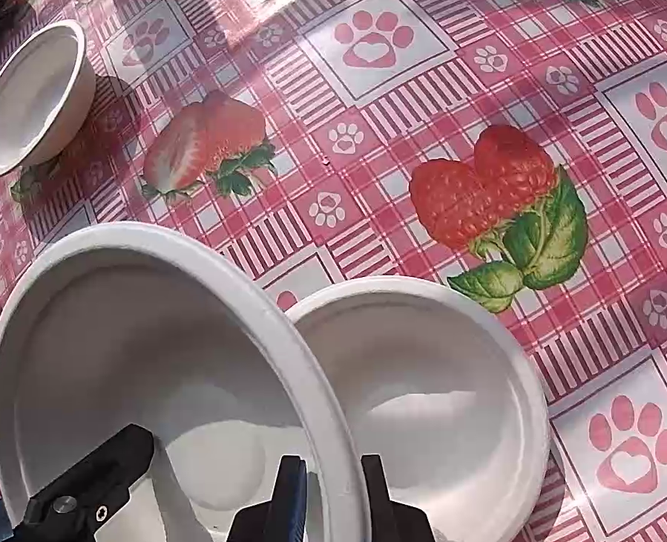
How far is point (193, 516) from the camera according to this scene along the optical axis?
0.130m

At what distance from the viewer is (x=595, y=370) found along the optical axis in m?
0.183

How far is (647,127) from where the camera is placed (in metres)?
0.193

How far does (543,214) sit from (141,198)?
225mm

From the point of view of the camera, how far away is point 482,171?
0.212m

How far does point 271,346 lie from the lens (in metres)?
0.085

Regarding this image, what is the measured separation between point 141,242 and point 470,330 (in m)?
0.119

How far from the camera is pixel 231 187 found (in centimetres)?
24.7

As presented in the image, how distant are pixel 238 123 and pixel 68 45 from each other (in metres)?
0.173

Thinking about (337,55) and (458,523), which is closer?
(458,523)

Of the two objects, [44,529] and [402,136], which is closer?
[44,529]

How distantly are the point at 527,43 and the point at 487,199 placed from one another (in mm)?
100

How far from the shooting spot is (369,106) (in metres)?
0.232

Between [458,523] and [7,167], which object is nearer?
[458,523]

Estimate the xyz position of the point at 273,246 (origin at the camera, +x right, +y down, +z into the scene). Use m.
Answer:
(-0.031, -0.013, 0.235)

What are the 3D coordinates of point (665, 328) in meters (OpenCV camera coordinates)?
(0.159, 0.020, 0.176)

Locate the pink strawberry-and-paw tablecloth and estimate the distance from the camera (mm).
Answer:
(659,214), 186 mm

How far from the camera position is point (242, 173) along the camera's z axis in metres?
0.246
